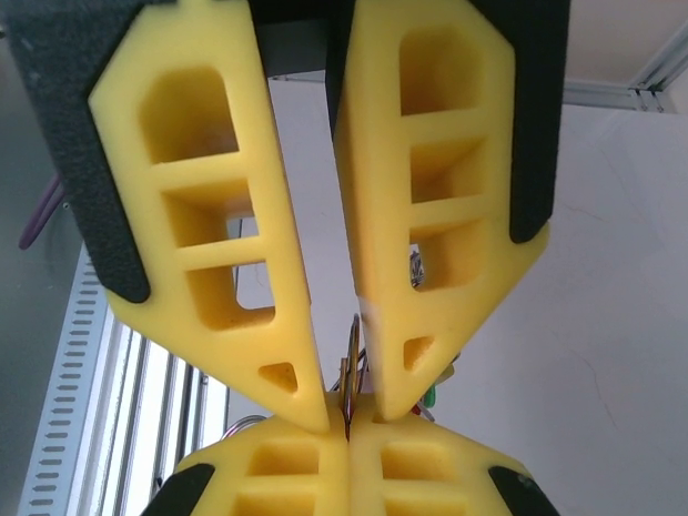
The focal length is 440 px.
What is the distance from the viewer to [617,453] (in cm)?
46.8

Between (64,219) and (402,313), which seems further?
(64,219)

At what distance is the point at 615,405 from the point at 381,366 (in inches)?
21.27

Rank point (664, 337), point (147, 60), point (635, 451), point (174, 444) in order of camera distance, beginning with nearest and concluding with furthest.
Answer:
point (147, 60) → point (174, 444) → point (635, 451) → point (664, 337)

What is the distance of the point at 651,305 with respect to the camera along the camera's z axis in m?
0.550

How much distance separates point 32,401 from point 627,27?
3.066 ft

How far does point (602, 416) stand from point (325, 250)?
36.5cm

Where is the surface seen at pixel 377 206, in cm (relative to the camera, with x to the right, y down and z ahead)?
(0.5, -0.7, 5.9)

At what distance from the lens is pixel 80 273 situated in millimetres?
470

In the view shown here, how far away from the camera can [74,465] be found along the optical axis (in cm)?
39.7

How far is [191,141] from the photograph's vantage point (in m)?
0.062

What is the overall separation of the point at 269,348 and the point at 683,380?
0.628 meters

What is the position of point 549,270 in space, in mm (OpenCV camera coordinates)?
(262, 16, 552)

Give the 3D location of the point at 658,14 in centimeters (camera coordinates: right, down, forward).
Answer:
(48.1, -37.1, 66.3)

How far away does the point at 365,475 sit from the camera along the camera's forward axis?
0.201 ft

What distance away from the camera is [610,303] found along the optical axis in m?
0.544

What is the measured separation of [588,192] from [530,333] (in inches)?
9.55

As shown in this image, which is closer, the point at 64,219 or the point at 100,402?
the point at 100,402

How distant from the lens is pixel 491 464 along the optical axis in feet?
0.210

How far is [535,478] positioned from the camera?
17.59 inches

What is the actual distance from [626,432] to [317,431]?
1.780 feet

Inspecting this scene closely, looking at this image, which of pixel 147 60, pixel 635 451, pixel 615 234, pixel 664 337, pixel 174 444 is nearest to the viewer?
pixel 147 60

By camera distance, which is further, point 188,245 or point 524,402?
point 524,402
